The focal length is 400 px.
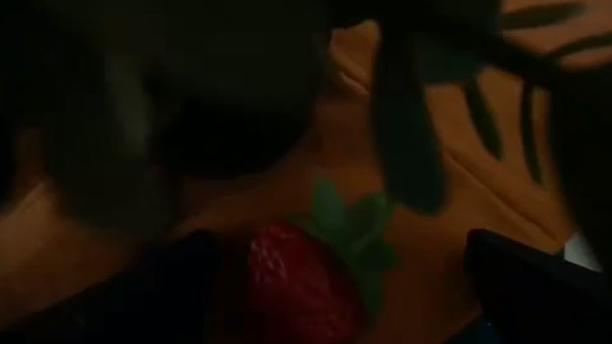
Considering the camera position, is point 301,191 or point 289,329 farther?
point 301,191

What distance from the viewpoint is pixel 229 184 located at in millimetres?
128

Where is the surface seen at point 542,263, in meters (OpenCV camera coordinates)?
(0.048, 0.019, 0.081)

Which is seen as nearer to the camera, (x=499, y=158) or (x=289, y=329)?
(x=289, y=329)

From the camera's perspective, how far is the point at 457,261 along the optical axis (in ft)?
0.373

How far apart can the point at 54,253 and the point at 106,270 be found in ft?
0.046

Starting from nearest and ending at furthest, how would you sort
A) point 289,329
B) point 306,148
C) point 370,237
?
point 289,329
point 370,237
point 306,148

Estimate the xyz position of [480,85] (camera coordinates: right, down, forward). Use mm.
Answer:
(65, -32, 149)

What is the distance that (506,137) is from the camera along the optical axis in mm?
138

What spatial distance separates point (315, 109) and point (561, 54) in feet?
0.334

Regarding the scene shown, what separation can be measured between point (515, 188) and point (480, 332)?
1.87 inches

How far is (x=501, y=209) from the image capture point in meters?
0.123

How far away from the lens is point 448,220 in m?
0.120

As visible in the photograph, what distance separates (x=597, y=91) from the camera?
14.7cm

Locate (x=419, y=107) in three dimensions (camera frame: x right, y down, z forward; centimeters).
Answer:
(4.0, -2.3, 14.3)

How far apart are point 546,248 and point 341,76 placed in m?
0.089

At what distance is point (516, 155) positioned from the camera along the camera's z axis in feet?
0.441

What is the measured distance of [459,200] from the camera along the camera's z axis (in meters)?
0.124

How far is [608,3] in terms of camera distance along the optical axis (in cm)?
17.6

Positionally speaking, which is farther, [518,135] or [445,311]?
[518,135]

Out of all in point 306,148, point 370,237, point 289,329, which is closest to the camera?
point 289,329

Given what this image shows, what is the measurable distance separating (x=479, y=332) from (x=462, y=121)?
0.230 ft

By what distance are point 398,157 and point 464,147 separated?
2.3 cm
